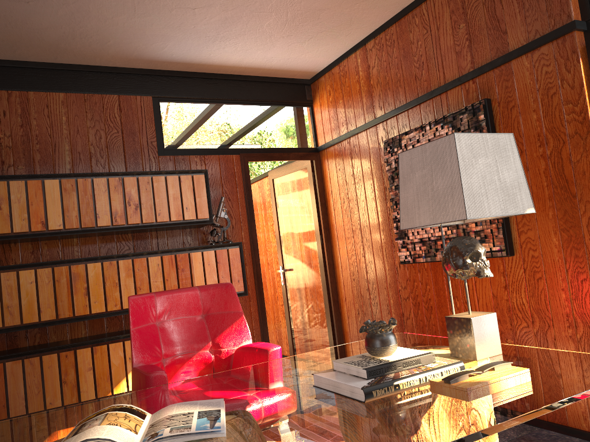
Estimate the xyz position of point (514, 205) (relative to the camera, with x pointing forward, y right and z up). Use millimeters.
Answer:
(1648, 709, 49)

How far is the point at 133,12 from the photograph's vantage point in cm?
299

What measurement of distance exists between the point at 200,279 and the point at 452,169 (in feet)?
7.55

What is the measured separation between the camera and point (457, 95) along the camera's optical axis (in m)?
3.03

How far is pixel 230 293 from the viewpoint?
2.70m

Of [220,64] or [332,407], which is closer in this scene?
[332,407]

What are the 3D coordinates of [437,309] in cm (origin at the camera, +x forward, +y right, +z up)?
(331, 92, -57)

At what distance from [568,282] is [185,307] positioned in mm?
1935

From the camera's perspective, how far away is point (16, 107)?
3403mm

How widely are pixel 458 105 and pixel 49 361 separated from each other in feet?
9.39

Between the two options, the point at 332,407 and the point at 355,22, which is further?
the point at 355,22

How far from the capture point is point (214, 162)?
3998mm

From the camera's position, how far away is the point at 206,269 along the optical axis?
354 cm

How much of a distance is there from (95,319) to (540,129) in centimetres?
277

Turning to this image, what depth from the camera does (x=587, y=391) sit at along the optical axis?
1241 mm

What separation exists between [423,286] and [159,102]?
2.36 m

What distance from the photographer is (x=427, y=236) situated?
324 cm

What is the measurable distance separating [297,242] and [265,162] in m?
8.54

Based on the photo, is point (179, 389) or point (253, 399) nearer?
point (253, 399)

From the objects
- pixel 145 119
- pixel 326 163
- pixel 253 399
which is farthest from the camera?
pixel 326 163

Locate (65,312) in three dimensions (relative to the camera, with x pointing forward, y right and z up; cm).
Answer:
(310, -139, -55)

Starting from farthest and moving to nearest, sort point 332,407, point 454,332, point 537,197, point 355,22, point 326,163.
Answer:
point 326,163 → point 355,22 → point 537,197 → point 454,332 → point 332,407

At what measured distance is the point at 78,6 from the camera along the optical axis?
285 centimetres
